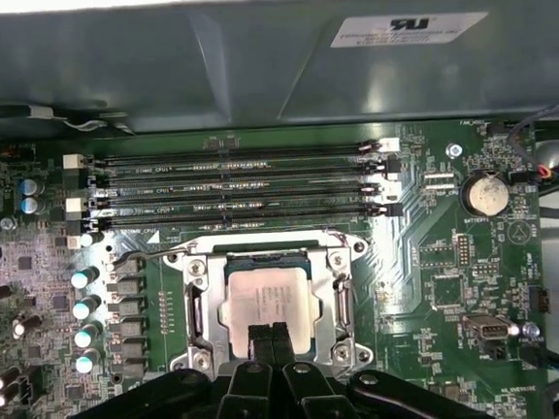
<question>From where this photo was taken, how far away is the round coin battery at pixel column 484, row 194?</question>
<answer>19.1cm from the camera.</answer>
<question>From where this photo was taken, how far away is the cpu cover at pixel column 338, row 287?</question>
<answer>19.0cm from the camera.</answer>
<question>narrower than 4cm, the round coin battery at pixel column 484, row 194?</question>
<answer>Yes.</answer>
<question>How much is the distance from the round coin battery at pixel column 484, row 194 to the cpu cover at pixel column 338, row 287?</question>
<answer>8.7cm</answer>
